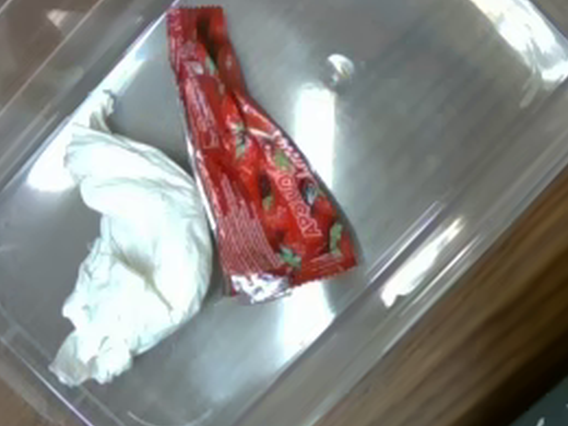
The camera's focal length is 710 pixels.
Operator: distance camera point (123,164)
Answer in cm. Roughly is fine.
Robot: Close to 31 centimeters.
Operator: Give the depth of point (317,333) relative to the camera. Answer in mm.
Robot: The depth is 342 millimeters.
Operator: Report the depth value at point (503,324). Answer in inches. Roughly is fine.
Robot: The camera is 13 inches from point (503,324).
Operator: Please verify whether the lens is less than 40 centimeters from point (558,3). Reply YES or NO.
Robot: YES
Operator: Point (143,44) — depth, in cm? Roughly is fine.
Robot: Point (143,44) sits about 35 centimeters away.
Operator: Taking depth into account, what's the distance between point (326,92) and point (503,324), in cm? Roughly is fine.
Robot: Straight line: 14 centimeters.
